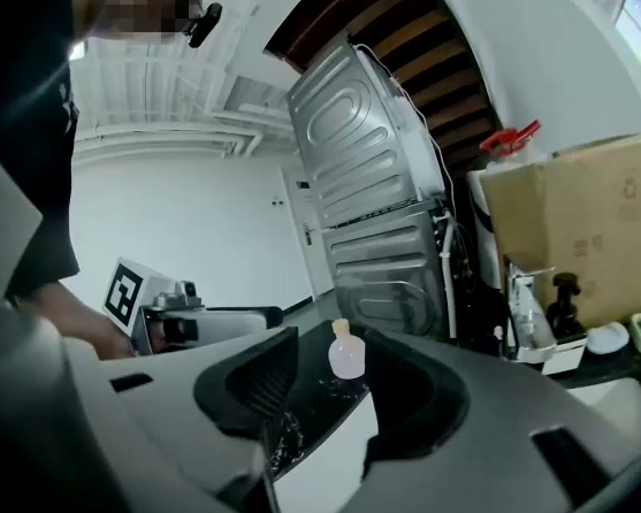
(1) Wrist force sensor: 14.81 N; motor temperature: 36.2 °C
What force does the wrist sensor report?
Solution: 14.81 N
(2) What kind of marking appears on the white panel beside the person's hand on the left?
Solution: A black-and-white square fiducial marker
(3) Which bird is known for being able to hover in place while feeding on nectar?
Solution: The hummingbird
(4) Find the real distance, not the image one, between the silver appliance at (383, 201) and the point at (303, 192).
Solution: The point at (303, 192) lies at a distance from the silver appliance at (383, 201) of about 221.5 cm.
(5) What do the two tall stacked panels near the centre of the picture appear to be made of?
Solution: Metal
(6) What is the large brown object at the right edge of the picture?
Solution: A cardboard box
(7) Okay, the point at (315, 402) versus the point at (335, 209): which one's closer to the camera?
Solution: Looking at the point at (315, 402) and the point at (335, 209), what sits nearer the lens is the point at (315, 402).
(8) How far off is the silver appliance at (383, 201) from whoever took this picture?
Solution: The estimated depth of the silver appliance at (383, 201) from the camera is 57.5 cm.
